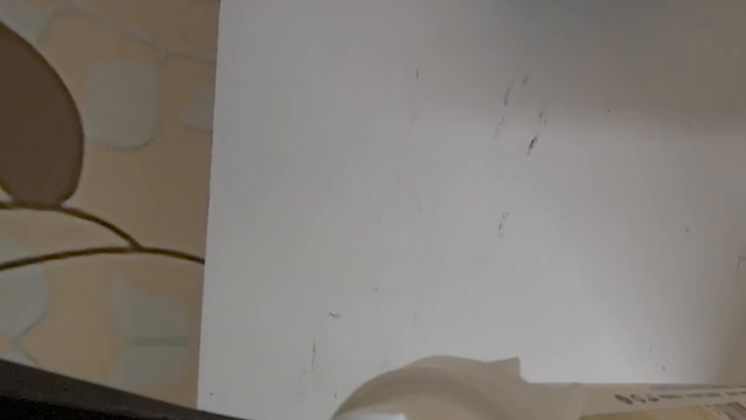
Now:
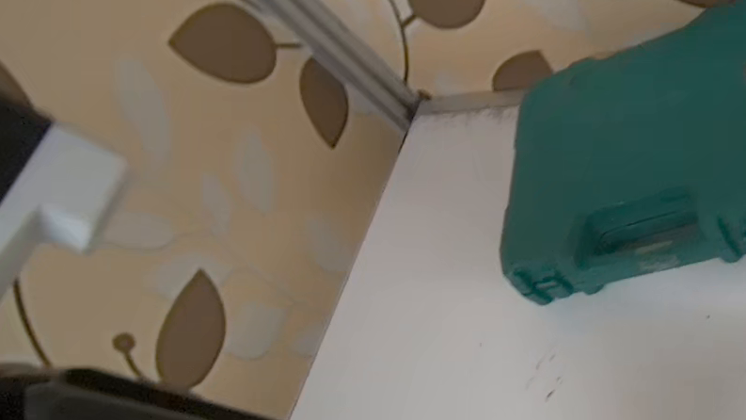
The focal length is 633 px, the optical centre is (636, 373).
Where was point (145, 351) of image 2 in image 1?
out of view
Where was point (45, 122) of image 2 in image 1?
moved
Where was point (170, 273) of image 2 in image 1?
out of view
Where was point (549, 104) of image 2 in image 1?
out of view
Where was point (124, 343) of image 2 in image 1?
out of view
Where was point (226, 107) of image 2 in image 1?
out of view
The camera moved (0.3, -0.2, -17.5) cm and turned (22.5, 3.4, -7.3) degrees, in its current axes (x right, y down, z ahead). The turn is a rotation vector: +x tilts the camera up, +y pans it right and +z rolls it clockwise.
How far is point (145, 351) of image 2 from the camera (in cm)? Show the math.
In image 1: out of view, so can't triangulate
Estimated depth ≈ 60.4 cm
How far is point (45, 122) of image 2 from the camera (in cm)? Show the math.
In image 1: it moved, so can't triangulate
Estimated depth ≈ 20.4 cm
